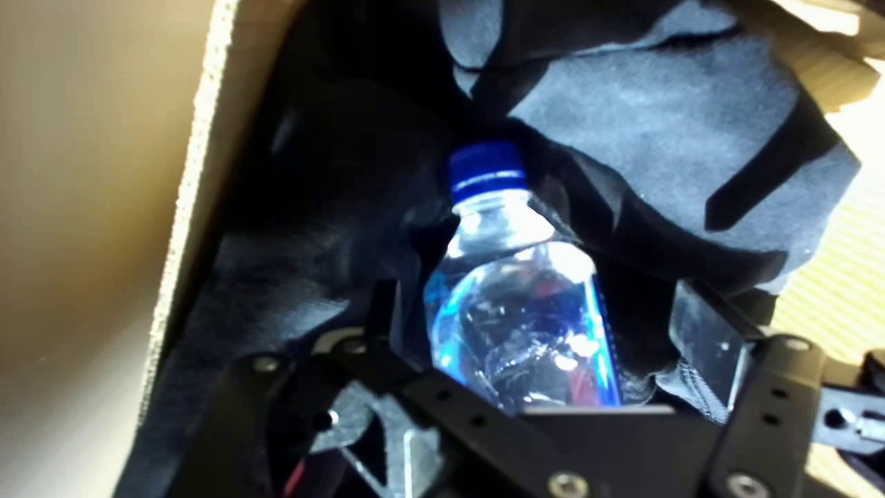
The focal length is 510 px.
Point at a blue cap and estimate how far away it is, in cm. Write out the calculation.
Pixel: (486, 168)
Endpoints: (447, 179), (524, 161)
Size in the image = √((524 − 447)² + (179 − 161)²) = 79 px
True size ≈ 2.7 cm
Distance = focal length × true size / size in the image = 510 × 2.7 / 79 = 17.4 cm
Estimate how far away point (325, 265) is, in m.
0.162
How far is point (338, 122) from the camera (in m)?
0.170
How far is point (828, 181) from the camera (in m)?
0.150
